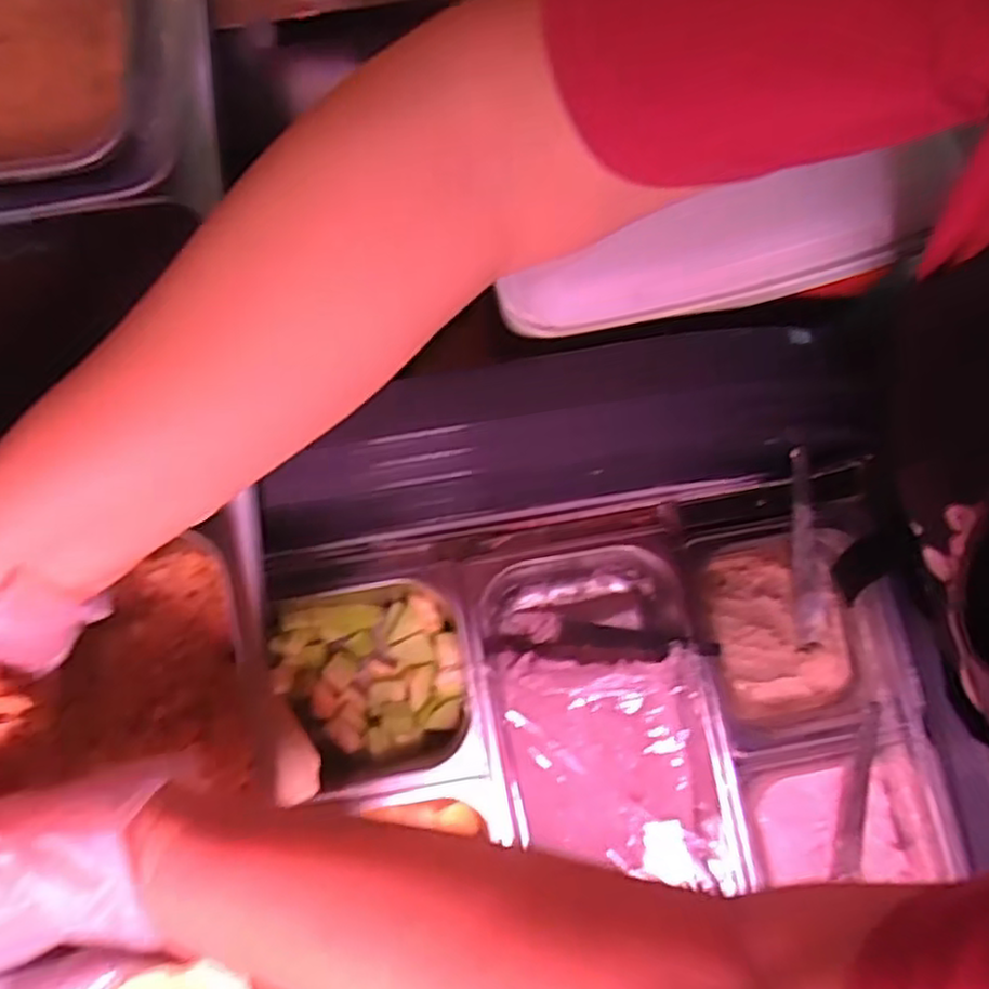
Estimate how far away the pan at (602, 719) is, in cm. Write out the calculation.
Edge pixels: (601, 547), (670, 884)
Real span ≈ 28.0 cm
Span in pixels = √((670 − 601)² + (884 − 547)²) = 344 px
Focal length ≈ 790 px
Distance = focal length × real span ÷ span in pixels = 790 × 28.0 ÷ 344 = 64.3 cm
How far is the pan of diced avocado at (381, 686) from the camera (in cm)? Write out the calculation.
Edge pixels: (349, 589), (395, 775)
Real span ≈ 15.9 cm
Span in pixels = √((395 − 349)² + (775 − 589)²) = 192 px
Distance = focal length × real span ÷ span in pixels = 790 × 15.9 ÷ 192 = 65.4 cm
